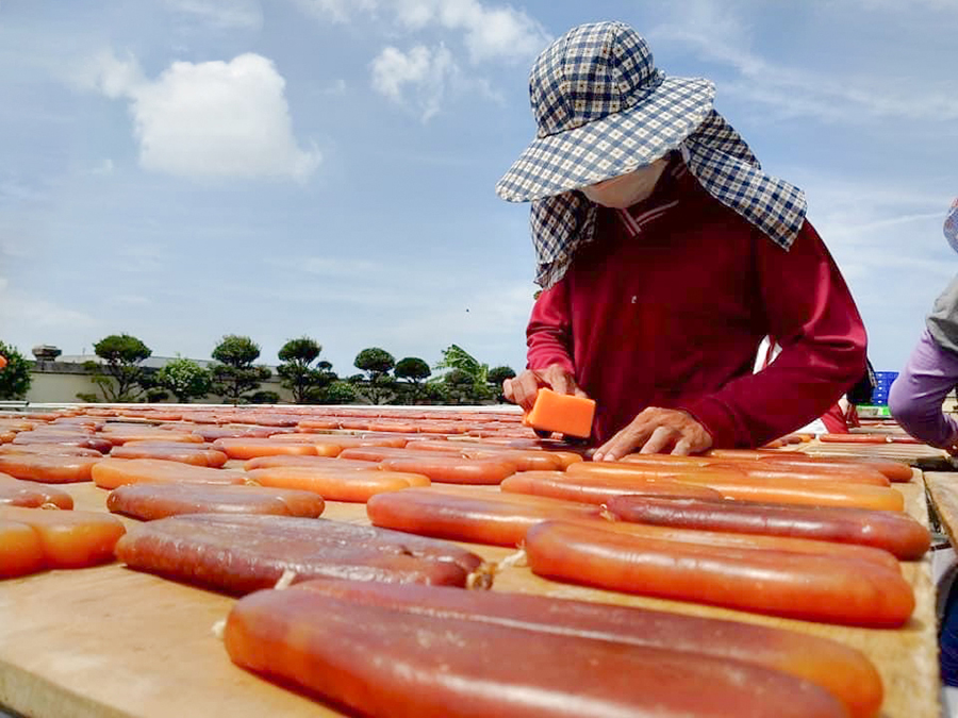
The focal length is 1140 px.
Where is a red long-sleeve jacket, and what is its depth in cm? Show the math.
Pixel: (698, 319)
Edges: (542, 294), (864, 348)
Size in the image = sqrt((864 - 542)**2 + (348 - 294)**2) = 326 px
Actual size ~ 53.2 cm
Depth = focal length * actual size / size in the image = 1140 * 53.2 / 326 = 186.0 cm
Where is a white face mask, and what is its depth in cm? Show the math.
Pixel: (627, 186)
Edges: (591, 200), (667, 165)
Size in the image = sqrt((667 - 591)**2 + (200 - 165)**2) = 84 px
Actual size ~ 13.1 cm
Depth = focal length * actual size / size in the image = 1140 * 13.1 / 84 = 177.8 cm
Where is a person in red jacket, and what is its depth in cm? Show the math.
Pixel: (669, 262)
Edges: (560, 38), (761, 444)
Size in the image = sqrt((761 - 560)**2 + (444 - 38)**2) = 453 px
Actual size ~ 70.7 cm
Depth = focal length * actual size / size in the image = 1140 * 70.7 / 453 = 177.9 cm
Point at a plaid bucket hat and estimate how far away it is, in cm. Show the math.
Pixel: (626, 137)
Edges: (537, 122), (800, 190)
Size in the image = sqrt((800 - 537)**2 + (190 - 122)**2) = 272 px
Actual size ~ 41.0 cm
Depth = focal length * actual size / size in the image = 1140 * 41.0 / 272 = 171.8 cm
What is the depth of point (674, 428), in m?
1.65
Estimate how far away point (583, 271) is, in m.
1.99
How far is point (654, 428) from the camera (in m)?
1.64
